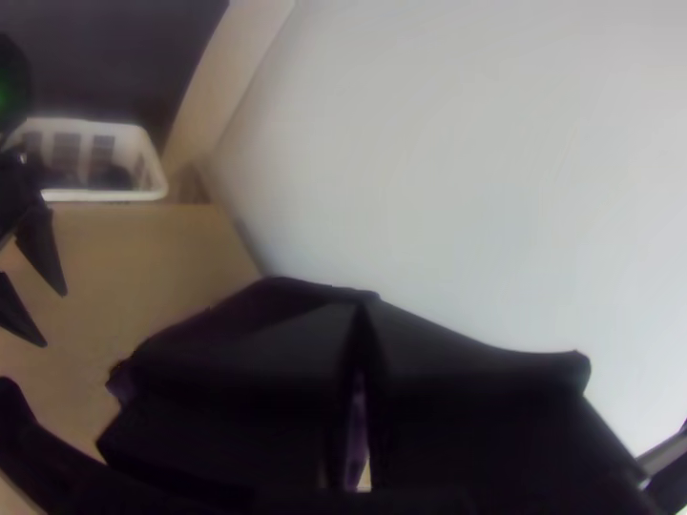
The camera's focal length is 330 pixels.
camera depth of the surface at (212, 198)	43.5 inches.
the surface at (621, 249) distance from viewpoint	15.0 inches.
point-to-point distance the surface at (252, 136)–the surface at (212, 198)	12.0 inches.
